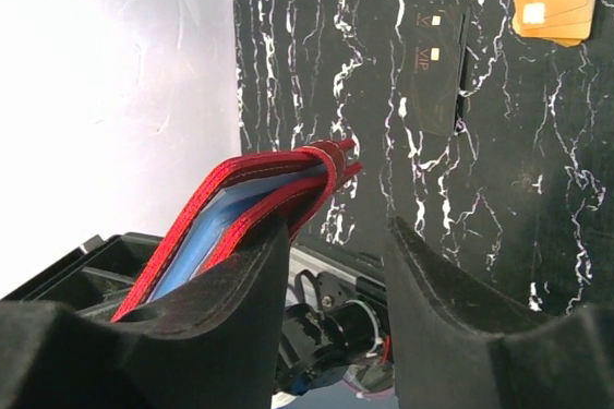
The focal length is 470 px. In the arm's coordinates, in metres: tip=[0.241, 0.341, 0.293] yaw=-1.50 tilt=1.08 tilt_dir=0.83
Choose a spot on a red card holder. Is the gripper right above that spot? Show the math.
Red card holder: pixel (297, 200)
Where the gripper would land: (335, 224)
Offset right in the image ≈ 0.002 m
Offset up in the image ≈ 0.011 m
Image right, in the arm's axes = (cos(yaw), sin(yaw)) = (cos(-1.50), sin(-1.50)) = (0.071, -0.997)
Image up, in the arm's axes = (-sin(yaw), cos(yaw)) = (0.997, 0.071)
Move = offset right * image right + offset up * image up = 0.002 * (0.071, -0.997) + 0.011 * (0.997, 0.071) = (0.011, -0.001) m
New position = tip + move = (0.241, 0.341) + (0.011, -0.001) = (0.252, 0.340) m
Length of the move = sqrt(0.011^2 + (-0.001)^2) = 0.011 m
Lined up (within 0.02 m)? 0.011 < 0.02, so yes
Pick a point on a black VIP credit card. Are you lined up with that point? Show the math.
Black VIP credit card: pixel (434, 23)
Where the gripper would land: (335, 224)
Offset right in the image ≈ -0.189 m (measured in the arm's xy plane; from this camera angle, the point appears right of the landing spot)
Offset up in the image ≈ 0.097 m
Image right, in the arm's axes = (cos(yaw), sin(yaw)) = (cos(-1.50), sin(-1.50)) = (0.071, -0.997)
Image up, in the arm's axes = (-sin(yaw), cos(yaw)) = (0.997, 0.071)
Move = offset right * image right + offset up * image up = -0.189 * (0.071, -0.997) + 0.097 * (0.997, 0.071) = (0.083, 0.195) m
New position = tip + move = (0.241, 0.341) + (0.083, 0.195) = (0.324, 0.536) m
Length of the move = sqrt(0.083^2 + 0.195^2) = 0.212 m
Lined up (within 0.02 m)? 0.212 >= 0.02, so no
